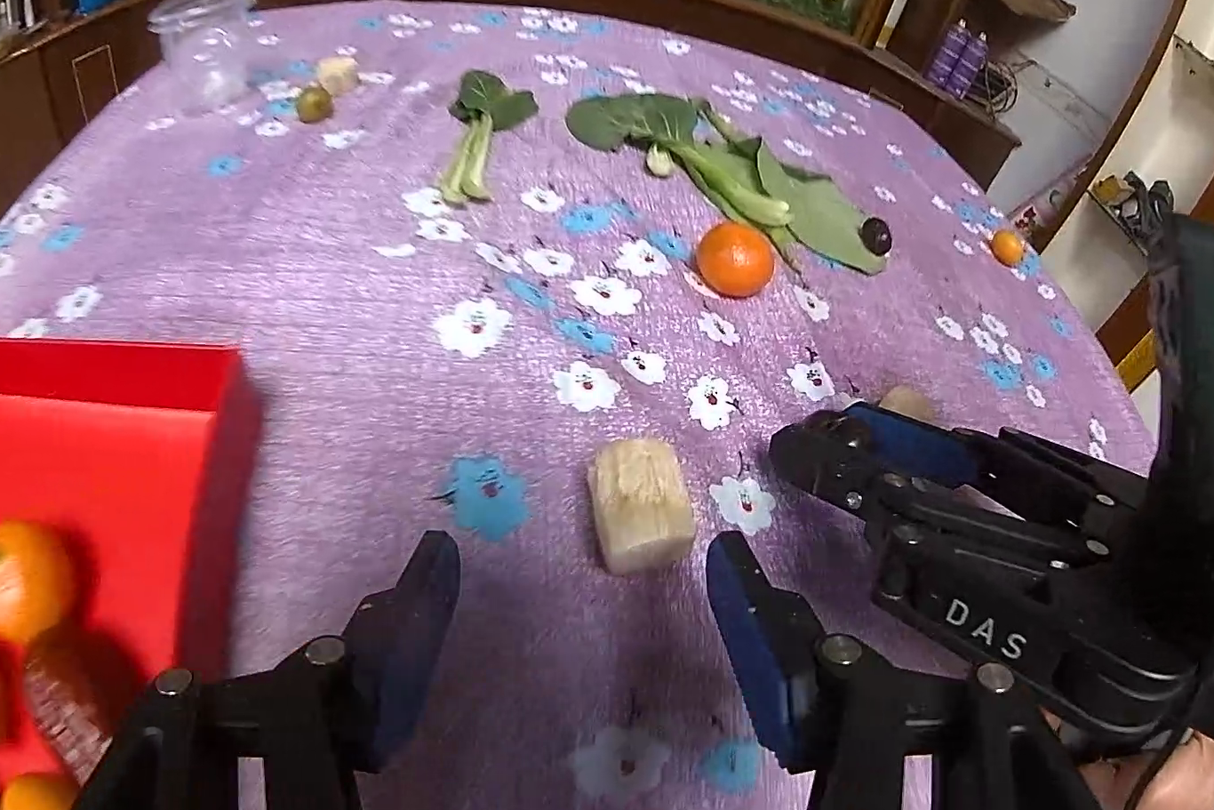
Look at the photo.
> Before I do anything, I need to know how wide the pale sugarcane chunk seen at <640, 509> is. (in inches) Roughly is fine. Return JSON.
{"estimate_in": 1}
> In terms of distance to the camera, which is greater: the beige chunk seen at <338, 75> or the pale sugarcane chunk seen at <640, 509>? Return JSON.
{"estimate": "beige chunk"}
